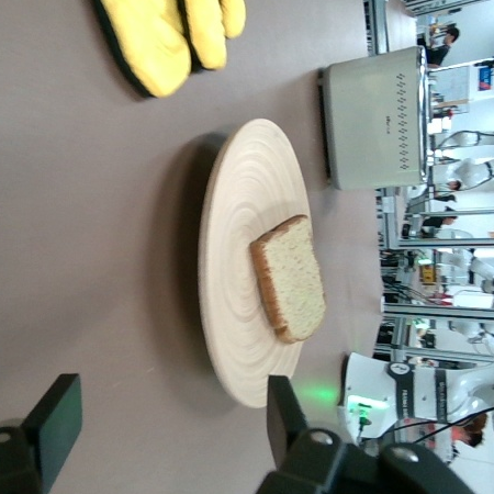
(1) does the gripper need to shift right to line up with the round light-wood plate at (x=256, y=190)
Solution: yes
(2) tcp to the round light-wood plate along the approach axis, how far
Tell me briefly.
Solution: Roughly 0.332 meters ahead of the tips.
